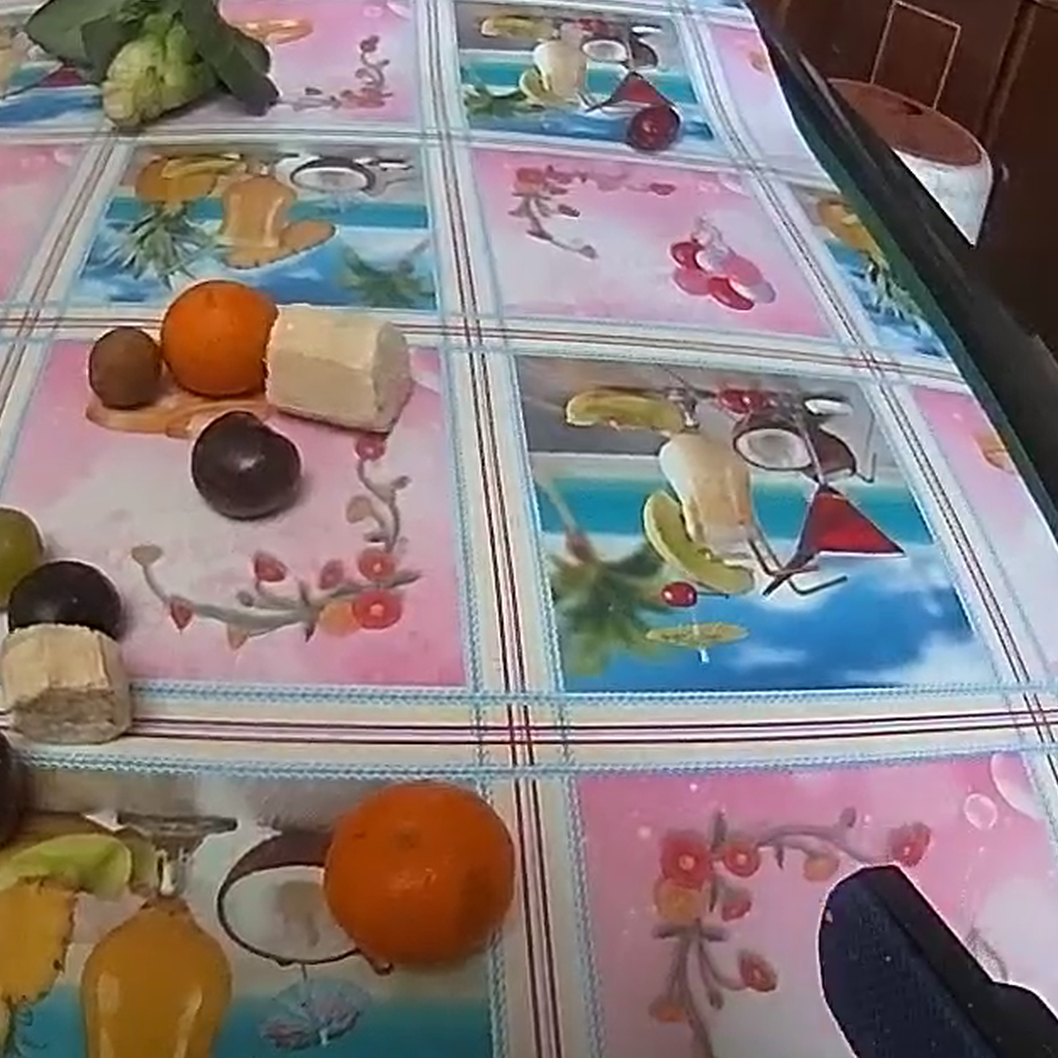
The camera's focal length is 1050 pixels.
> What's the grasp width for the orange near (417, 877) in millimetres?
35
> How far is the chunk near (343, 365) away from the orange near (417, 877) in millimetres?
146
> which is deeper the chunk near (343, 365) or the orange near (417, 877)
chunk
